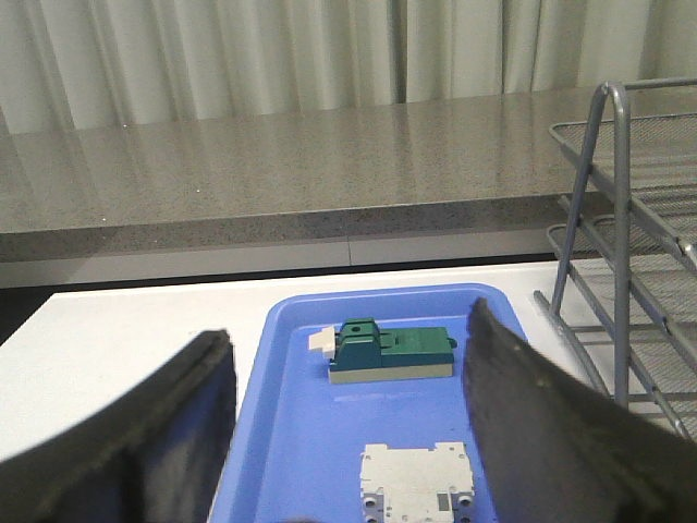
> Is the spot at column 361, row 355 at a shallower depth than the spot at column 462, row 190? Reply YES or NO.
YES
> From this vantage point, how far off is the spot at column 129, row 208, in cm? Reply in plain English.
The photo places the spot at column 129, row 208 at a depth of 77 centimetres.
> Depth of the spot at column 153, row 259 from the viewer, in cm? Reply in plain English.
The spot at column 153, row 259 has a depth from the camera of 74 centimetres.
> What's the range from the camera to the spot at column 37, row 199, in cm? Reply in plain English.
Seen from the camera, the spot at column 37, row 199 lies at a depth of 84 centimetres.
> How much distance separates the camera from the spot at column 122, row 475, in cm? Reply in plain English.
From where the picture was taken, the spot at column 122, row 475 is about 7 centimetres away.
> In the actual world, the spot at column 462, row 190 is how far from the spot at column 37, row 199, in cm? Reply in plain English.
The spot at column 462, row 190 and the spot at column 37, row 199 sit about 65 centimetres from each other.
> Report the point-to-point distance between the spot at column 129, row 208 and the spot at column 122, row 475. (Unit: cm) Reply in plain English.
Between the spot at column 129, row 208 and the spot at column 122, row 475, the distance is 76 centimetres.
> Distance of the spot at column 329, row 302 from the lens, in cm? Reply in plain English.
The spot at column 329, row 302 has a depth from the camera of 61 centimetres.
